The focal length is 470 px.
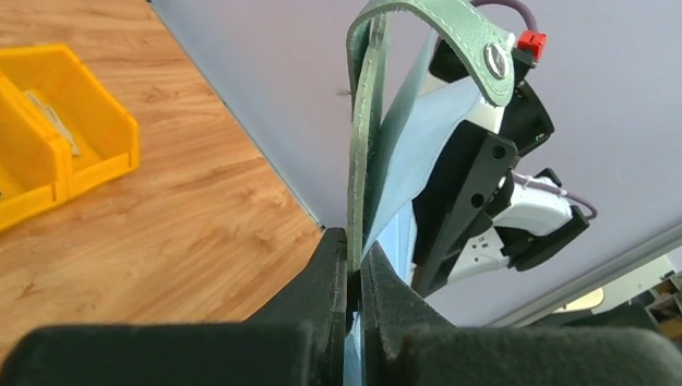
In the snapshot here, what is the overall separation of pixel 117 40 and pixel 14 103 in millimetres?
355

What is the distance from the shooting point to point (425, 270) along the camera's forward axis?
0.876ft

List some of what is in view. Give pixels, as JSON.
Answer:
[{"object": "green cover", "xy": [365, 119]}]

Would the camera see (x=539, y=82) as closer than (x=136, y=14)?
Yes

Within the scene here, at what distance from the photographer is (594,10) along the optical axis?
73.0 cm

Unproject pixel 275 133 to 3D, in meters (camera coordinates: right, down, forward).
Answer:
(-0.140, -0.129, 1.019)

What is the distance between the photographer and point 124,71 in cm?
79.1

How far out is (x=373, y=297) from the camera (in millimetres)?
92

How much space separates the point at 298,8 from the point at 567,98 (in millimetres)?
533

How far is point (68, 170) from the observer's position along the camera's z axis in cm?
53.6

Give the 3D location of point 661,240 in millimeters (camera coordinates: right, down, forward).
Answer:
(544, 81, 775)

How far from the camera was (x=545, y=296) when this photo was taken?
87.8 cm

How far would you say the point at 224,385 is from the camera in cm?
3.2

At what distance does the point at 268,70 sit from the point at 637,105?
68.9 cm

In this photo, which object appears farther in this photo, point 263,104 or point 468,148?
point 263,104

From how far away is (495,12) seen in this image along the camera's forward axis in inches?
30.63

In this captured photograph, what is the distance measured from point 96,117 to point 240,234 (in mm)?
272

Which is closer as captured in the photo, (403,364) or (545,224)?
(403,364)
